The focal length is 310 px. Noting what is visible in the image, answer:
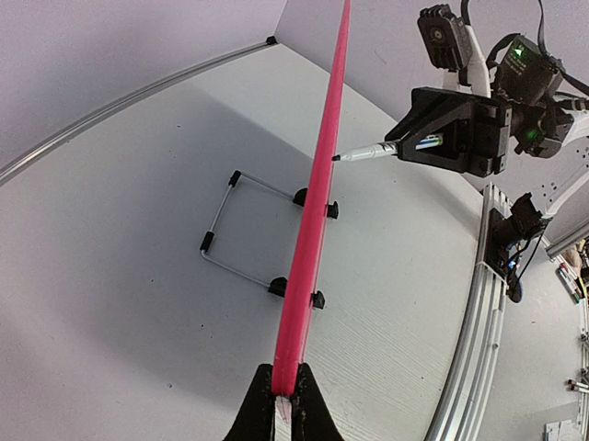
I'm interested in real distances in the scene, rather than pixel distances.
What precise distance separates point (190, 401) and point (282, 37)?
35.80 inches

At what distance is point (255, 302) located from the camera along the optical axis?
1.267 ft

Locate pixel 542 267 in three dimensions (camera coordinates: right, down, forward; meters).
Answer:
(0.718, 0.149, 0.667)

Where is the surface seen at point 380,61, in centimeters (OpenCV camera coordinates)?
(24.3, -39.7, 71.9)

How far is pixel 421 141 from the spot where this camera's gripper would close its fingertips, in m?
0.21

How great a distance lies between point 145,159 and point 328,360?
1.290 feet

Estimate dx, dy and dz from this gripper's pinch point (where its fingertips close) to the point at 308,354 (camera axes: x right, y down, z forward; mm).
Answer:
(28, 124, 275)

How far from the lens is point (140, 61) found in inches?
19.36

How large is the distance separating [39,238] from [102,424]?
9.71 inches

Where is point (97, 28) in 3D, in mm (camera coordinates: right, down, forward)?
(-292, -288, 362)

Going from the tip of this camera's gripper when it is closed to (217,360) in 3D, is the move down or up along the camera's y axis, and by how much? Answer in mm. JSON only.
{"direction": "down", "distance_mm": 117}

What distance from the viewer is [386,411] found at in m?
0.35

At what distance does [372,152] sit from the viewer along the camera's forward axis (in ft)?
0.70

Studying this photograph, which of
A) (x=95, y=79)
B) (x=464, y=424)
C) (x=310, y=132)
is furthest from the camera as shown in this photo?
(x=310, y=132)

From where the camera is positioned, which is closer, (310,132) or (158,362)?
(158,362)

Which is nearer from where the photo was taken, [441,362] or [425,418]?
[425,418]

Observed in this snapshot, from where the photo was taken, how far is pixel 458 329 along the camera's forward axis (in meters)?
0.47

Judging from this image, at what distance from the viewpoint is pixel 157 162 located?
0.45 m

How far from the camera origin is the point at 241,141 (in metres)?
0.53

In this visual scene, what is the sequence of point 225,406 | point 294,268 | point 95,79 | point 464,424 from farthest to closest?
point 95,79
point 464,424
point 225,406
point 294,268

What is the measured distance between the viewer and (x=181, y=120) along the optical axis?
51.6cm

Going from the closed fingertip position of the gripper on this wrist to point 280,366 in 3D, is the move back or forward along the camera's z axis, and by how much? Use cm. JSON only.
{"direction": "back", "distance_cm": 2.5}

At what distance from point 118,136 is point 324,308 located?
16.44 inches

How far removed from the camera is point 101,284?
1.077 feet

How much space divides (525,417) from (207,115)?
0.85m

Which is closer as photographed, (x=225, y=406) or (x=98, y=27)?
(x=225, y=406)

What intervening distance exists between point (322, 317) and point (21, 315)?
389mm
